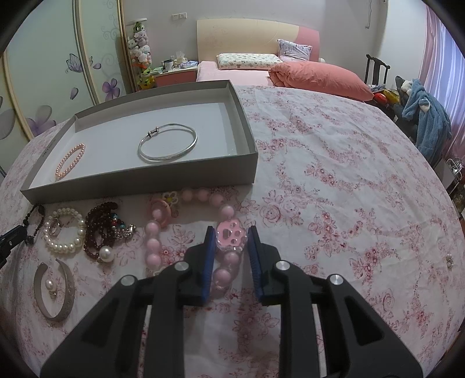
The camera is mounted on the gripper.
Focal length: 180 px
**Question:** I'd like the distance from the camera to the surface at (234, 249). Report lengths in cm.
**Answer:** The range from the camera to the surface at (234, 249) is 11.7 cm.

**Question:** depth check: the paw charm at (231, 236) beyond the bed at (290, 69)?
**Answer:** No

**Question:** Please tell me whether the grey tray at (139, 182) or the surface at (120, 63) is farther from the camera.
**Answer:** In terms of distance to the camera, between the grey tray at (139, 182) and the surface at (120, 63) the larger belongs to the surface at (120, 63).

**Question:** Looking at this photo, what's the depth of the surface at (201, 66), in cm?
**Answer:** The z-distance from the camera to the surface at (201, 66) is 148.3 cm.

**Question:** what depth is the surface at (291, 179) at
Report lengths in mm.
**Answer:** Along the camera's viewing axis, the surface at (291, 179) is 163 mm out.

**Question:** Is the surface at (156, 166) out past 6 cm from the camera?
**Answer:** Yes

